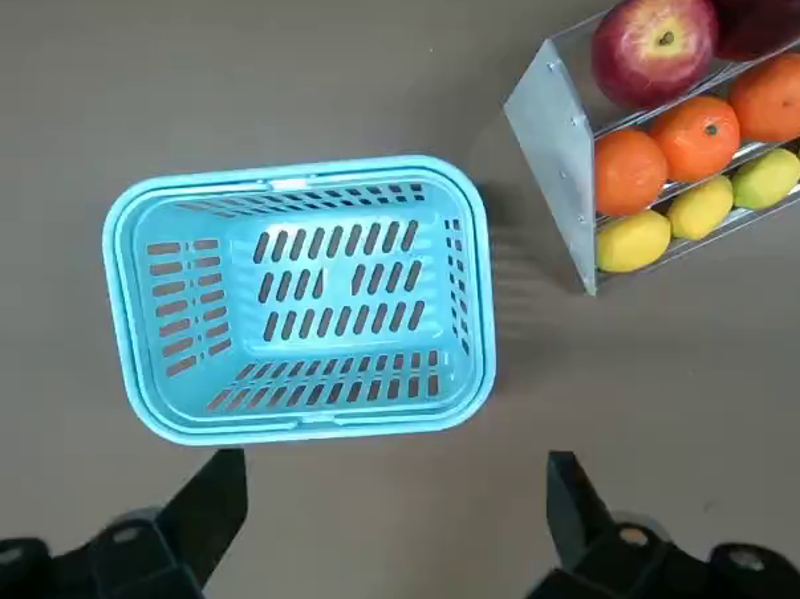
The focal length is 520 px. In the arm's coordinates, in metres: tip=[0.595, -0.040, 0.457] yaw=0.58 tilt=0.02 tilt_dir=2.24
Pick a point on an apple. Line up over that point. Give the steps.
Apple: pixel (656, 39)
Going straight down, the gripper lands at: (427, 294)
Gap right in the image ≈ 0.154 m
Gap up in the image ≈ 0.192 m
Image right, in the arm's axes = (cos(yaw), sin(yaw)) = (cos(0.58), sin(0.58)) = (0.836, 0.548)
Image up, in the arm's axes = (-sin(yaw), cos(yaw)) = (-0.548, 0.836)
Move = gap right × image right + gap up × image up = 0.154 × (0.836, 0.548) + 0.192 × (-0.548, 0.836) = (0.024, 0.245) m
Goal = tip + move = (0.595, -0.040) + (0.024, 0.245) = (0.619, 0.205) m
Distance to move = √(0.024² + 0.245²) = 0.246 m
Lined up to begin with (within 0.02 m)? 0.246 ≥ 0.02, so no
